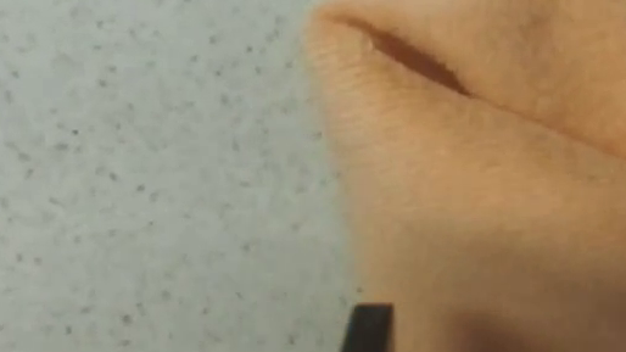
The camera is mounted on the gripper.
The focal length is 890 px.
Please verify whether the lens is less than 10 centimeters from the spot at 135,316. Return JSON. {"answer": false}
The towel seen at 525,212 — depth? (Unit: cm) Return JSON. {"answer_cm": 16.9}
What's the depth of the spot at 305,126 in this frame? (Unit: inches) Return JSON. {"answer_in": 8.7}
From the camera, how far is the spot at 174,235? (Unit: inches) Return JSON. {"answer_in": 9.2}
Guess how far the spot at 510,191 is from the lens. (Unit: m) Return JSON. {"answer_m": 0.171}
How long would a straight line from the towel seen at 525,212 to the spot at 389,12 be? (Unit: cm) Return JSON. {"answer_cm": 5.3}
